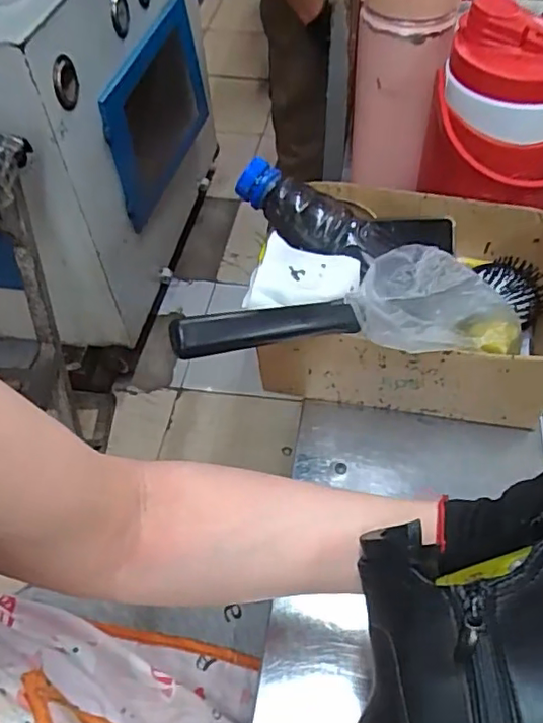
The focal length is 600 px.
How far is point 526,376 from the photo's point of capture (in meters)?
0.473

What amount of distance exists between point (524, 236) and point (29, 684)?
0.559 m

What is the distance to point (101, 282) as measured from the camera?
129.6 centimetres

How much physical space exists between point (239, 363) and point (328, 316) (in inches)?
38.10

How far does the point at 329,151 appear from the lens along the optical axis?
91.3 cm

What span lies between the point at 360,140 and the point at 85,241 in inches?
28.02

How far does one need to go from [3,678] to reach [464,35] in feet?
1.982

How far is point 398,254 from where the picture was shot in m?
0.469

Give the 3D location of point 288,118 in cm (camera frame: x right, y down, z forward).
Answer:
(3.7, -48.3, 123.0)

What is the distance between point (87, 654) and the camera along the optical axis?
405 millimetres

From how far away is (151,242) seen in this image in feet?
4.905

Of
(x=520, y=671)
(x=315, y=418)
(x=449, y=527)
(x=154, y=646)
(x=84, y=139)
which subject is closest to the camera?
(x=520, y=671)

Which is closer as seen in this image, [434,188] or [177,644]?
[177,644]

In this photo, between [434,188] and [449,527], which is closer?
[449,527]

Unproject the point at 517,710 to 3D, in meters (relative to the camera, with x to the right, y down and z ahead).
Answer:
(0.117, 0.167, 0.267)

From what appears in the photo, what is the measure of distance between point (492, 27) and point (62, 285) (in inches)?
39.57

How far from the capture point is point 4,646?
338 mm

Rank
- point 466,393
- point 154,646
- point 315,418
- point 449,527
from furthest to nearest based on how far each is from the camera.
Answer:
point 315,418 → point 466,393 → point 154,646 → point 449,527

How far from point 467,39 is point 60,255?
0.928 m

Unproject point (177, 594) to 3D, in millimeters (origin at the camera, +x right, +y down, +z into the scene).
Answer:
(-53, 134, 339)

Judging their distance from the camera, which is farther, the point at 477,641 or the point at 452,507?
the point at 452,507

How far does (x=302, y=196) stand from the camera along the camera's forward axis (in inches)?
21.47

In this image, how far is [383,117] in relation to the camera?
0.642 m
